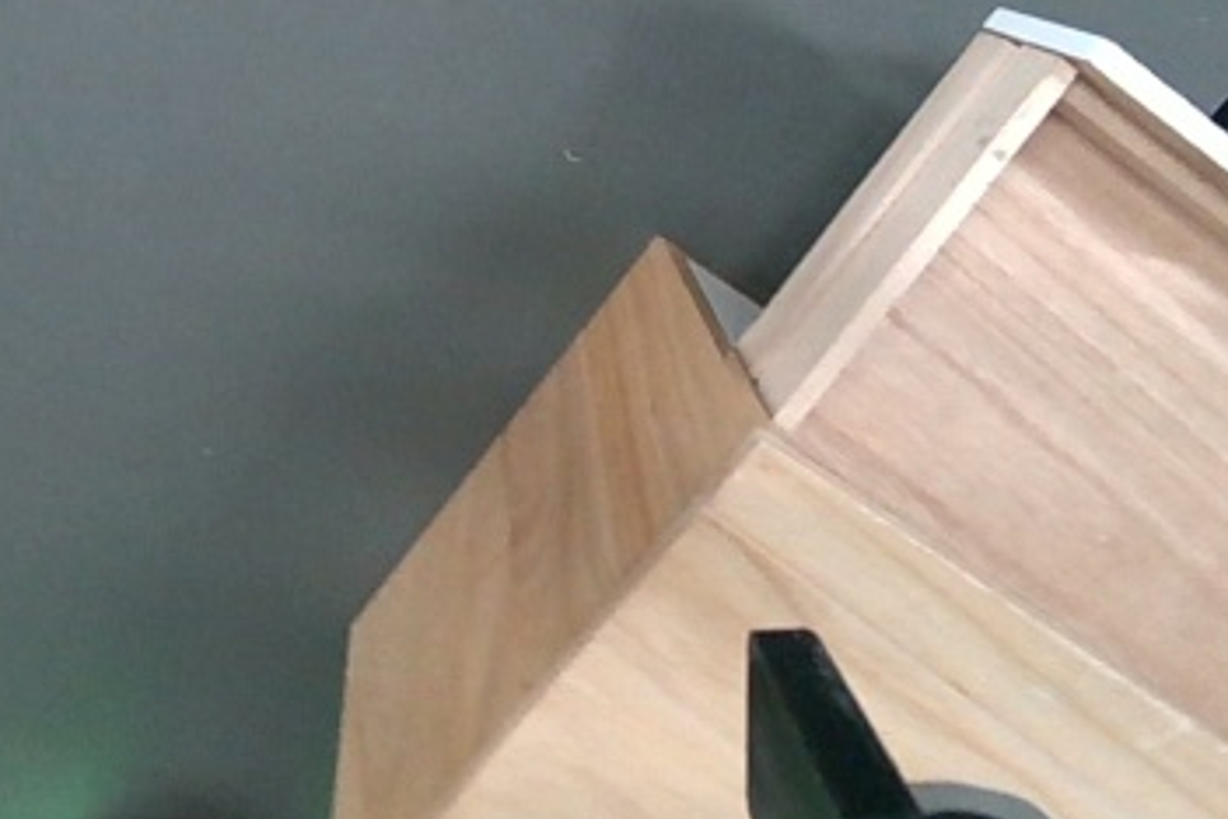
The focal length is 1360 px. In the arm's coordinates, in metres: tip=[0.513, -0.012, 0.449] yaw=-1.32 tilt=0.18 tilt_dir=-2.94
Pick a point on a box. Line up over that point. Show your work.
Box: at (540, 617)
Spot straight below the gripper: (430, 78)
Gap right in the image ≈ 0.041 m
Gap up in the image ≈ -0.171 m
Image right, in the arm's axes = (cos(yaw), sin(yaw)) = (cos(-1.32), sin(-1.32)) = (0.248, -0.969)
Image up, in the arm's axes = (-sin(yaw), cos(yaw)) = (0.969, 0.248)
Move = gap right * image right + gap up * image up = 0.041 * (0.248, -0.969) + (-0.171) * (0.969, 0.248) = (-0.156, -0.082) m
Goal = tip + move = (0.513, -0.012) + (-0.156, -0.082) = (0.357, -0.094) m
Length of the move = sqrt((-0.156)^2 + (-0.082)^2) = 0.176 m
Lined up before the move (within 0.02 m)? 0.176 >= 0.02, so no
